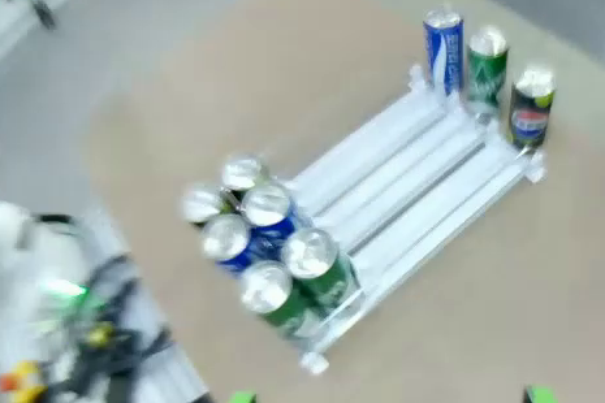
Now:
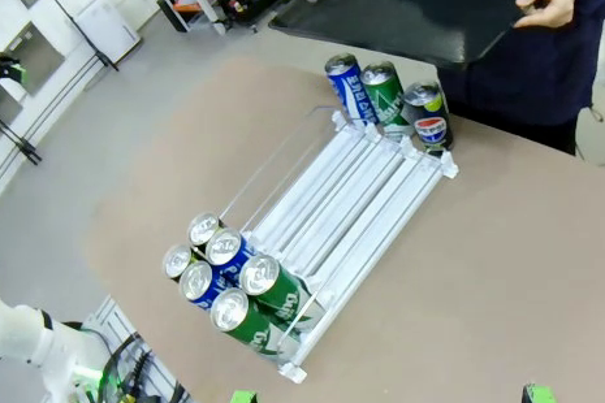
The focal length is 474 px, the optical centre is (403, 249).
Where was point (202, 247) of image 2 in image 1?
[237, 195]
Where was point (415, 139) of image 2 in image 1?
[504, 127]
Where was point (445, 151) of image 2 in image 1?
[536, 151]
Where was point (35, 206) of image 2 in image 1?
[40, 74]
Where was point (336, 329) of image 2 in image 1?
[372, 323]
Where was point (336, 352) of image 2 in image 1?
[367, 350]
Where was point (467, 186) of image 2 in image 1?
[550, 195]
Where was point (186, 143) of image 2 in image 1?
[227, 54]
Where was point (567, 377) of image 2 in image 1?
out of view
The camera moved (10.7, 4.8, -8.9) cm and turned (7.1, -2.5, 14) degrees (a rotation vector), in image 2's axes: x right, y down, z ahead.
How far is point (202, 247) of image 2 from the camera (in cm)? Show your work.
Same point in image 1: (237, 195)
Lens distortion: too large to triangulate
Depth by eye: about 59.9 cm
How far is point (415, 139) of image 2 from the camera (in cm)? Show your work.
Same point in image 1: (504, 127)
Lens distortion: small
Without the rotation = (504, 127) rotated by (-7.1, 2.5, -14) degrees = (498, 164)
Shift in x = 498 - 415 = 83 px
Pixels from centre = 498 - 403 = 95 px
Depth = (focal length * move right - pixels from centre * move ahead) / shift = (474 * 10.7 - 95 * (-8.9)) / 83 = (5071.8 - (-845.5)) / 83 = 5917.3 / 83 = 71.3 cm
